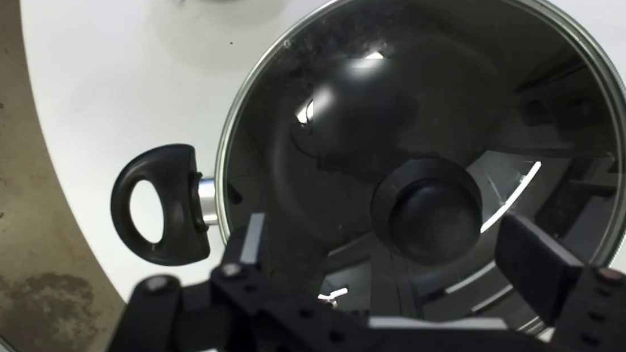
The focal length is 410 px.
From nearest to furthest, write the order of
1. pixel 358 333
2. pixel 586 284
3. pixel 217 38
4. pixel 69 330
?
pixel 358 333
pixel 586 284
pixel 217 38
pixel 69 330

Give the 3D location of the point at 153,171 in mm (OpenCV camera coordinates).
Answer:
(-103, -3, 266)

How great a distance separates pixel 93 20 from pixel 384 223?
298 mm

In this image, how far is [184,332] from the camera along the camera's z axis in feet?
0.355

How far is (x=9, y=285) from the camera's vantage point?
1.286 meters

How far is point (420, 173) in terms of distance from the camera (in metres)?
0.222

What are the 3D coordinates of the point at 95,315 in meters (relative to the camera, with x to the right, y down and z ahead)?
(-0.698, 0.448, 1.305)

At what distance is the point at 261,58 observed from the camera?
244 millimetres

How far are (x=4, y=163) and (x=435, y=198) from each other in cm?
136.7

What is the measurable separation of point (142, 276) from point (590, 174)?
1.271 ft

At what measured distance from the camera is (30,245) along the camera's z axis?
124.9cm

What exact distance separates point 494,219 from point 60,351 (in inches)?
59.78

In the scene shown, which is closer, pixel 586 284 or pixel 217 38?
pixel 586 284

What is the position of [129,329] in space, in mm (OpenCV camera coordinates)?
(-42, 35, 92)

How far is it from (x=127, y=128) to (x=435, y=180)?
0.918 ft

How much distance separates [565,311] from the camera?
94 mm

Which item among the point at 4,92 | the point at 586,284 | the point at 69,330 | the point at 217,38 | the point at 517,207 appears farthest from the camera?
the point at 69,330

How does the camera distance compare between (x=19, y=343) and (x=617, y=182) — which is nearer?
(x=617, y=182)

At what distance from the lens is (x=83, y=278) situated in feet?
4.173

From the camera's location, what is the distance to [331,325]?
89 mm

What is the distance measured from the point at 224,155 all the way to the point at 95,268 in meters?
1.209

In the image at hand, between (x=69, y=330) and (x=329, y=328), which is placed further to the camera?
(x=69, y=330)

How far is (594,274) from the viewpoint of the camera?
0.116 m
